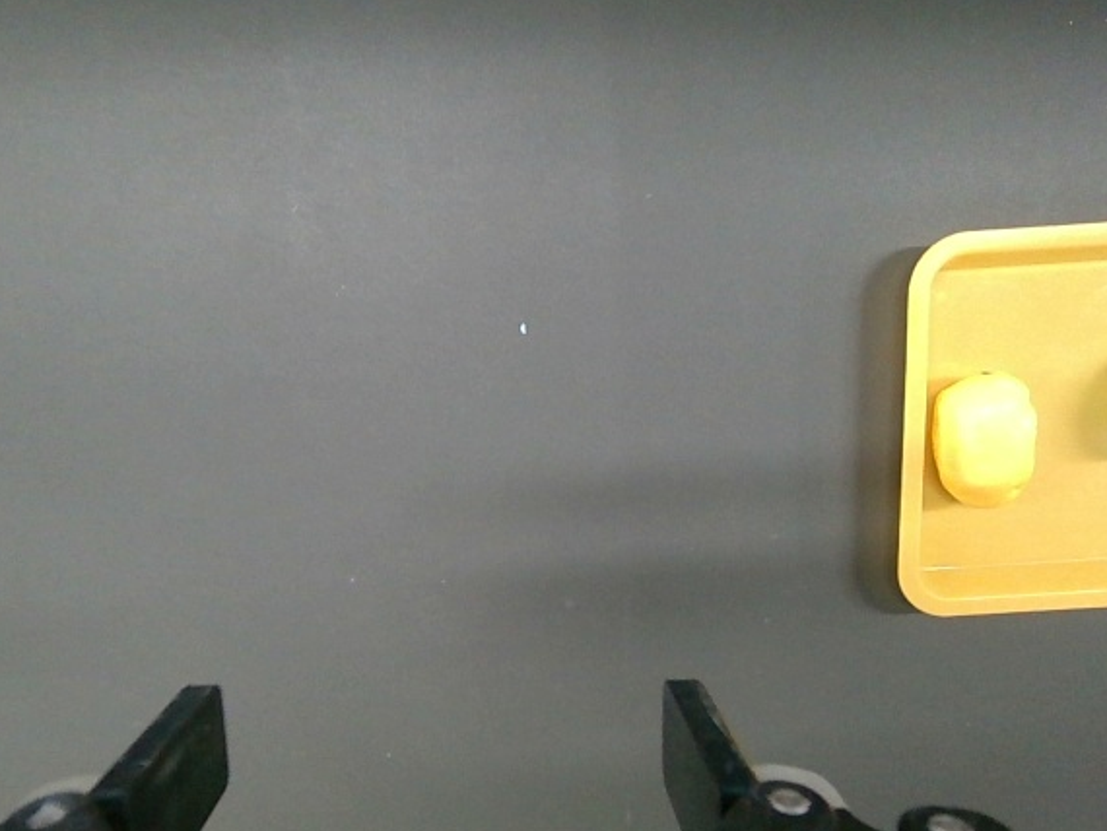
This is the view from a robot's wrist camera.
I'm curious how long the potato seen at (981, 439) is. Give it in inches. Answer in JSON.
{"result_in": 3.5}
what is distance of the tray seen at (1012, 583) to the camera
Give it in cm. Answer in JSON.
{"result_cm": 53.5}
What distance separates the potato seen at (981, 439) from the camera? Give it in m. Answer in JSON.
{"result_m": 0.484}
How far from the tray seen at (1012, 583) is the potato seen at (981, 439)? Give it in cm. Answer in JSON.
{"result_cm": 12.7}
